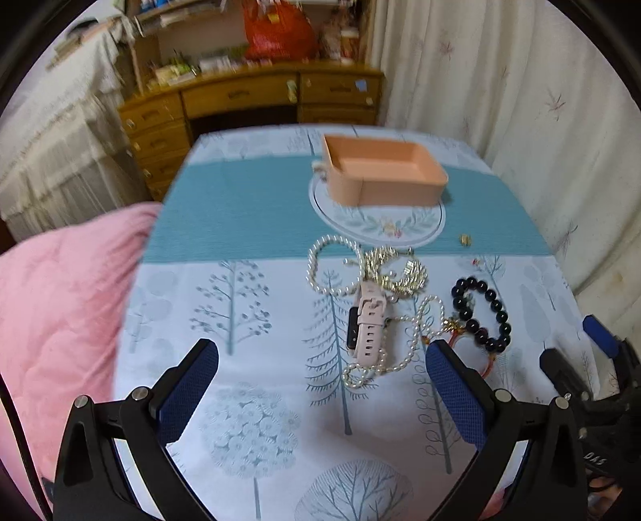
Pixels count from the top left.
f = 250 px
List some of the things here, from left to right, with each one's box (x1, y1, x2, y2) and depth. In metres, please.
wooden desk: [119, 61, 384, 200], 0.769 m
white pearl bracelet: [306, 235, 365, 297], 0.261 m
orange plastic tray: [324, 135, 448, 206], 0.372 m
black bead bracelet: [452, 277, 512, 353], 0.197 m

